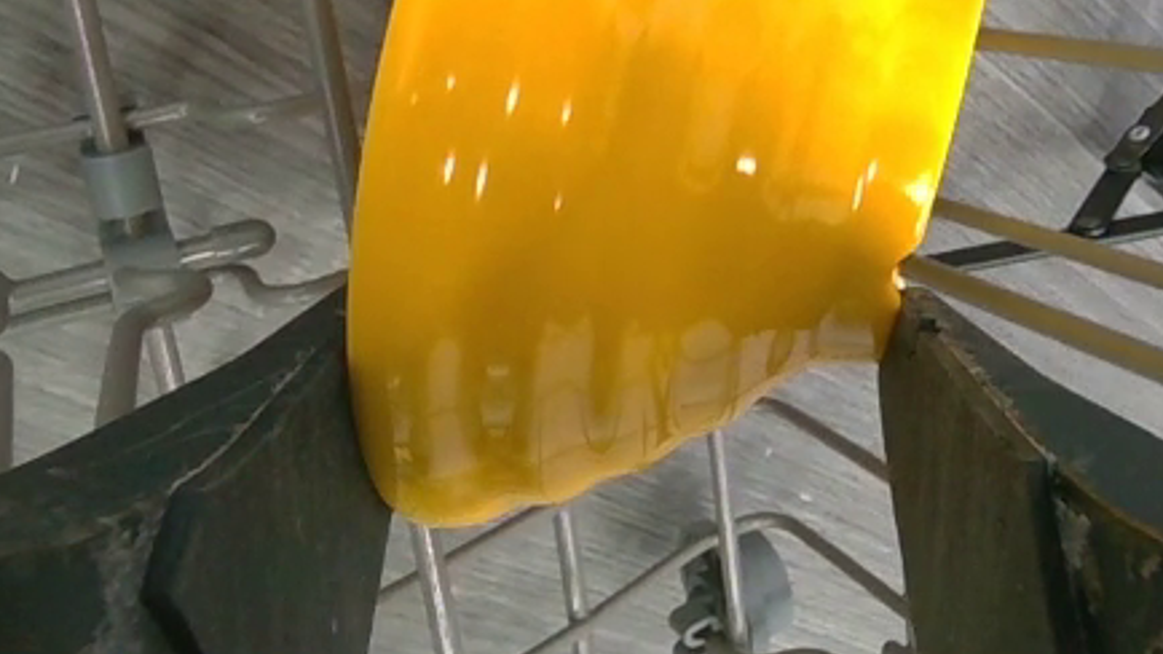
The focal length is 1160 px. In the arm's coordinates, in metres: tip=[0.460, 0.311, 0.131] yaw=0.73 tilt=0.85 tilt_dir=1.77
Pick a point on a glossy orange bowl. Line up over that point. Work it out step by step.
Glossy orange bowl: at (687, 12)
Going straight down, the gripper lands at: (642, 292)
Offset right in the picture ≈ -0.011 m, after correcting for the viewing angle (in raw pixels, the point is right of the landing spot)
Offset up in the picture ≈ 0.038 m
Picture right, in the arm's axes = (cos(yaw), sin(yaw)) = (cos(0.73), sin(0.73)) = (0.745, 0.667)
Picture up, in the arm's axes = (-sin(yaw), cos(yaw)) = (-0.667, 0.745)
Move = offset right × picture right + offset up × picture up = -0.011 × (0.745, 0.667) + 0.038 × (-0.667, 0.745) = (-0.034, 0.021) m
Target = tip + move = (0.460, 0.311) + (-0.034, 0.021) = (0.426, 0.332) m
Length of the move = √((-0.034)² + 0.021²) = 0.040 m
Lined up to begin with (within 0.02 m)? 0.040 ≥ 0.02, so no
